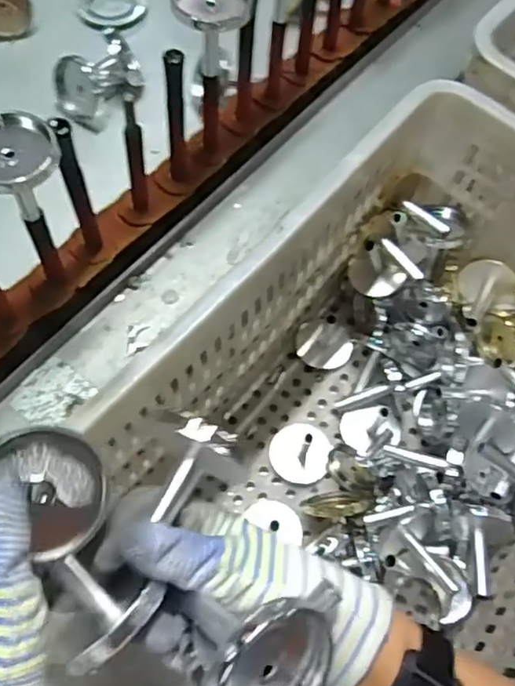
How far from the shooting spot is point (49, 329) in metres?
0.566

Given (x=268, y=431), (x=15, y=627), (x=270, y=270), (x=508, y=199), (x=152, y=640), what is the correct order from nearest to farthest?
(x=15, y=627) → (x=152, y=640) → (x=270, y=270) → (x=508, y=199) → (x=268, y=431)

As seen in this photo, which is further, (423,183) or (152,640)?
(423,183)

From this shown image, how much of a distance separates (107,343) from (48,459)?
10.68 inches

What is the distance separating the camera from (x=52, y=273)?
0.560 meters

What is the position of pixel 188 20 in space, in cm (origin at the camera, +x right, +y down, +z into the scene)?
(-5.5, -25.6, 49.5)

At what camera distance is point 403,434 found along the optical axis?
71.1 cm

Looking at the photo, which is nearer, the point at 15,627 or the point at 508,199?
the point at 15,627

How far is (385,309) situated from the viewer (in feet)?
2.312

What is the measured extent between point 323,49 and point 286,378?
0.372 metres

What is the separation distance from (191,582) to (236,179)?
44.1 cm

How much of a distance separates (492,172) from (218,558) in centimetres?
49.8

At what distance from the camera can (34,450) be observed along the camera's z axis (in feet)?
1.001

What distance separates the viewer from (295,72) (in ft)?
2.219

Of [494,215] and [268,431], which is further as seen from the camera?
[268,431]

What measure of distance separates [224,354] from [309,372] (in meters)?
0.219

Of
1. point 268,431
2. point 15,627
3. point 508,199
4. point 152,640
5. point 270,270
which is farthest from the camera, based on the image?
point 268,431

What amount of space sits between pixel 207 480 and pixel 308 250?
284mm

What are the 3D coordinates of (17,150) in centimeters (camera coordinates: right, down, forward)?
(-16.4, -13.1, 42.8)

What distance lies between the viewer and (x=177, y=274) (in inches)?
23.78

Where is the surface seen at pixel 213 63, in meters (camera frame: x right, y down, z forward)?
(-0.038, -0.244, 0.546)

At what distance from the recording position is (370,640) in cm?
32.5

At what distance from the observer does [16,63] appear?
72.1cm
